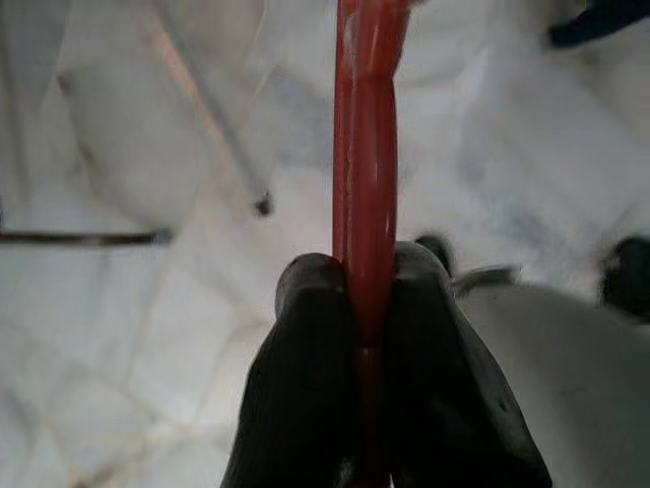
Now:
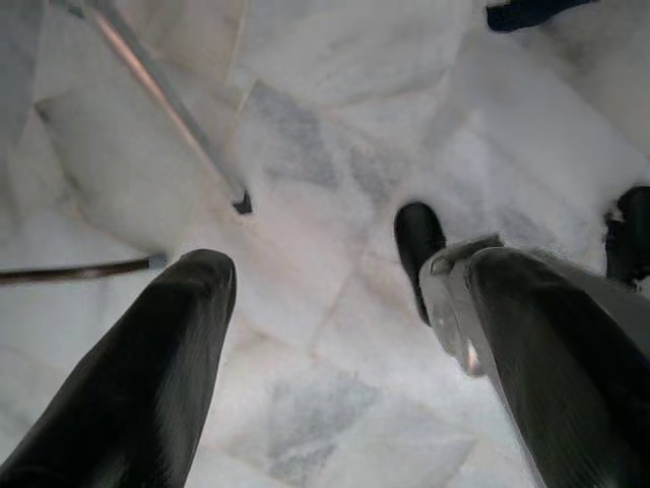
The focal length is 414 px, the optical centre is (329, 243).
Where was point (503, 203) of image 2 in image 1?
[516, 203]
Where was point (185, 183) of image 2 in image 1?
[197, 161]
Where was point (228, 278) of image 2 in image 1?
on the gripper
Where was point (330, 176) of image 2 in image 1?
hidden
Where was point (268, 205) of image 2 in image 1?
[279, 191]
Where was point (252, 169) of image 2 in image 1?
[265, 151]
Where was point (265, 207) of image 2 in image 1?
[275, 193]
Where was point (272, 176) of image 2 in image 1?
[285, 160]
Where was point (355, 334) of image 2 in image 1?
hidden
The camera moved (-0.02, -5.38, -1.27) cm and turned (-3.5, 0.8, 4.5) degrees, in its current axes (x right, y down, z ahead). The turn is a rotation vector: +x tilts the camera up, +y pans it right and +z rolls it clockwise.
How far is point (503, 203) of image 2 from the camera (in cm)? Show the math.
Match in image 1: (516, 203)
Lens distortion: small
With the camera's turn undone = (516, 203) rotated by (3.5, -0.8, -4.5) degrees = (506, 163)
Disparity in y = 163 - 203 = -40 px
Pixels from centre = 163 - 243 = -80 px
Depth = (focal length * move down - pixels from centre * move ahead) / disparity = (414 * (-5.38) - (-80) * (-1.27)) / (-40) = (-2227.32 - 101.6) / (-40) = -2328.92 / (-40) = 58.2 cm
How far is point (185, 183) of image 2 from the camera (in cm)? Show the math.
Match in image 1: (197, 161)
Lens distortion: small
With the camera's turn undone = (197, 161) rotated by (3.5, -0.8, -4.5) degrees = (182, 145)
Disparity in y = 145 - 183 = -38 px
Pixels from centre = 145 - 243 = -98 px
Depth = (focal length * move down - pixels from centre * move ahead) / disparity = (414 * (-5.38) - (-98) * (-1.27)) / (-38) = (-2227.32 - 124.46) / (-38) = -2351.78 / (-38) = 61.9 cm
